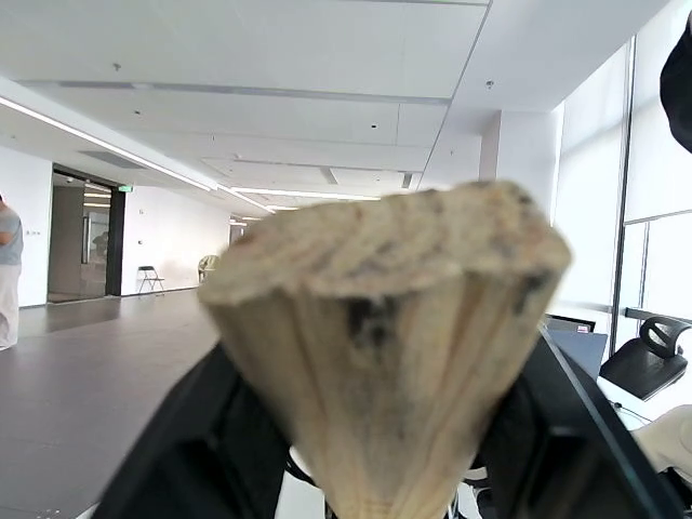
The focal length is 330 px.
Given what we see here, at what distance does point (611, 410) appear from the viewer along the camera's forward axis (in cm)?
5.8

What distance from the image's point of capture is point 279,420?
0.067m

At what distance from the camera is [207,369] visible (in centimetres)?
6.2

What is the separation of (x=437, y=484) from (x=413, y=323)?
0.050m

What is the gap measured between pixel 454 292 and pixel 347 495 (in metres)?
0.062

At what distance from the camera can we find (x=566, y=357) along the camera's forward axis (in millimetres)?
63

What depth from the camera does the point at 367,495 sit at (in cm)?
7.8

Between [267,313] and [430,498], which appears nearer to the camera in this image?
[267,313]

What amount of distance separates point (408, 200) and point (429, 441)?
0.157 feet

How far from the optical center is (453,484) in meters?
0.079

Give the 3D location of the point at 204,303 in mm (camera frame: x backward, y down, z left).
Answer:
(-53, 4, 26)

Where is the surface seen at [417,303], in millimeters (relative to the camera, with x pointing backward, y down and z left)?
(-49, 4, -8)

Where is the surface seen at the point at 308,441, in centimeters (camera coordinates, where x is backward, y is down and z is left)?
(-6.8, 3.5, 1.1)

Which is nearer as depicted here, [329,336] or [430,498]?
[329,336]

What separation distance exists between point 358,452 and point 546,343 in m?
0.044

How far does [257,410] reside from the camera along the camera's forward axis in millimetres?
64

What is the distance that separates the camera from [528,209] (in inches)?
2.24

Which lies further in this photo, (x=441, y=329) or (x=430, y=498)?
(x=430, y=498)

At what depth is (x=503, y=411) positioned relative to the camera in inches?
2.55
